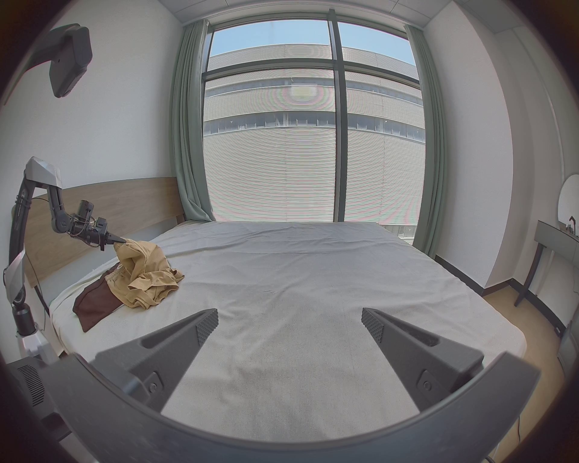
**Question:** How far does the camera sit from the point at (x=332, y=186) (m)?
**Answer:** 1.491

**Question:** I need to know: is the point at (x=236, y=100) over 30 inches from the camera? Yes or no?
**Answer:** yes

